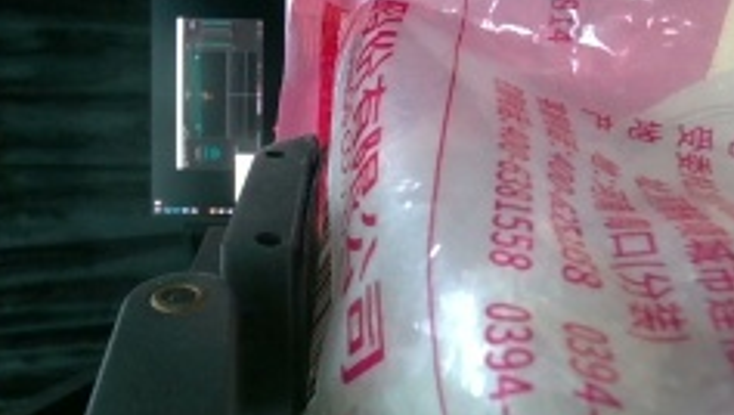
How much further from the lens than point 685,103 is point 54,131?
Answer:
Estimated 2.17 metres.
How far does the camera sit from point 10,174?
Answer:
Looks like 2.32 metres.
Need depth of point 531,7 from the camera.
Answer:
Depth: 0.14 metres.
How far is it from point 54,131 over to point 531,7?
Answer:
I'd say 2.45 metres.
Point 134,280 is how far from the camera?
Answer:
Looks like 2.39 metres.
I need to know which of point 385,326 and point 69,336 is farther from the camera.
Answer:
Point 69,336 is farther.
